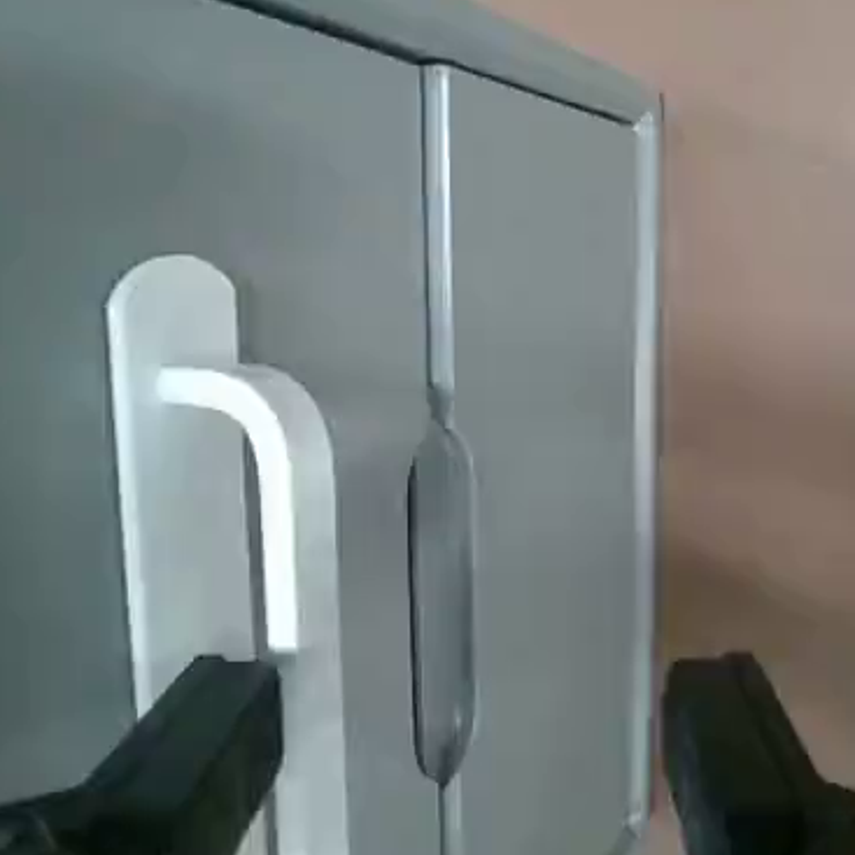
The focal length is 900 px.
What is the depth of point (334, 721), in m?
0.175
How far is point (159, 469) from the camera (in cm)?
16.9
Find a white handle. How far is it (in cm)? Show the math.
Position in the image: (194, 592)
Edge pixels: (130, 607), (336, 591)
Apparent size = √((336 − 130)² + (607 − 591)²) = 207 px
True size ≈ 3.9 cm
Distance from the camera = focal length × true size ÷ apparent size = 900 × 3.9 ÷ 207 = 17.0 cm
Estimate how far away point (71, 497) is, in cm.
15.8
